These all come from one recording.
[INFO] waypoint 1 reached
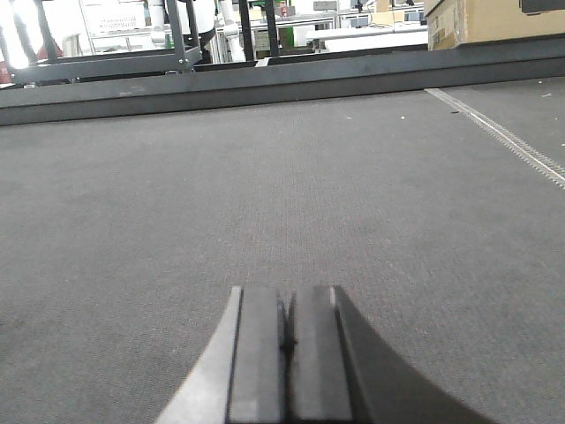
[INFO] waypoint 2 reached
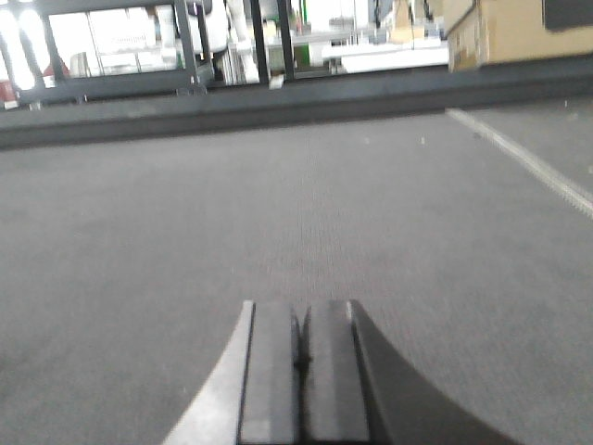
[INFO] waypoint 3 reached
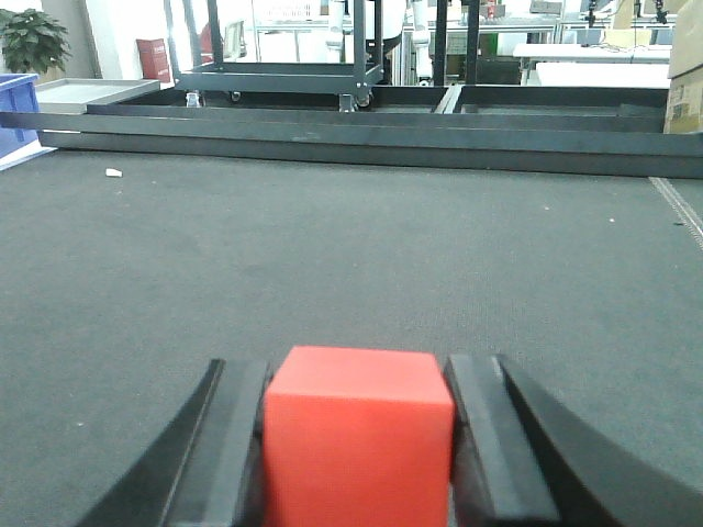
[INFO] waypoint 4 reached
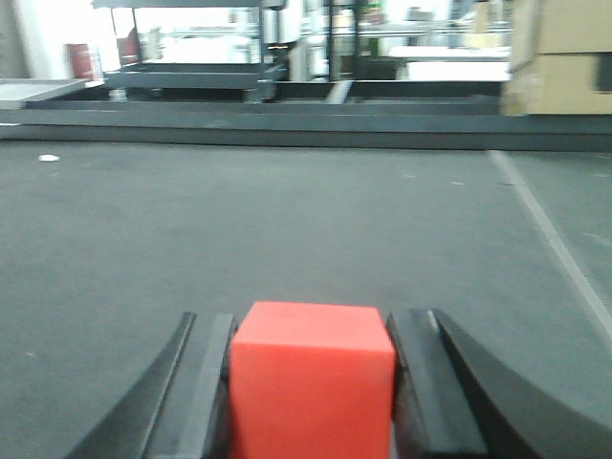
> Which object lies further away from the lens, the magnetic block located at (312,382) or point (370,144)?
Point (370,144).
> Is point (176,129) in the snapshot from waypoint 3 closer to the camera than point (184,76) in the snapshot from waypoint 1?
No.
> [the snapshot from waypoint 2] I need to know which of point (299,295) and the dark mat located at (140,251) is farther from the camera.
The dark mat located at (140,251).
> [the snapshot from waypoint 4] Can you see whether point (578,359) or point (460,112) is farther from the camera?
Point (460,112).
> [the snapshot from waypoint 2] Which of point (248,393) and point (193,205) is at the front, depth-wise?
Point (248,393).
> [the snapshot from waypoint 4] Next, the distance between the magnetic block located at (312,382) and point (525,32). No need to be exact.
Around 1120 mm.
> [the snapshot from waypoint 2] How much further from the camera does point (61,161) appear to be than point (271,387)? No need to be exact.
Around 781 mm.
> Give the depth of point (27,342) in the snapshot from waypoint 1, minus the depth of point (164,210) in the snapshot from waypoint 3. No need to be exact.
-575 mm.
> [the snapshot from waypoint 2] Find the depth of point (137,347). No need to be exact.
Around 344 mm.
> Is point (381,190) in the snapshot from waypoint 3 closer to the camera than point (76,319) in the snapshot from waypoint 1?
No.
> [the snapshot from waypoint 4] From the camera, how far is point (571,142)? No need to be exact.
Around 1009 mm.
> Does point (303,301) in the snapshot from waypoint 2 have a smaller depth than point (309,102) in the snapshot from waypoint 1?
Yes.
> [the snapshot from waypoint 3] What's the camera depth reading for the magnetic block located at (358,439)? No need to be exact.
Around 95 mm.
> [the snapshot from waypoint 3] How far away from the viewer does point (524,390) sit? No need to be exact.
Around 97 mm.
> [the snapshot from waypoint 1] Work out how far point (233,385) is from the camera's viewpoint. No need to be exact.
Around 79 mm.
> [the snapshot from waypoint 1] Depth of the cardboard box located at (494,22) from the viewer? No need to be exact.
Around 858 mm.
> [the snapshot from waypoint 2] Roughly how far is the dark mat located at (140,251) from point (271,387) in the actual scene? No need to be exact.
Around 440 mm.
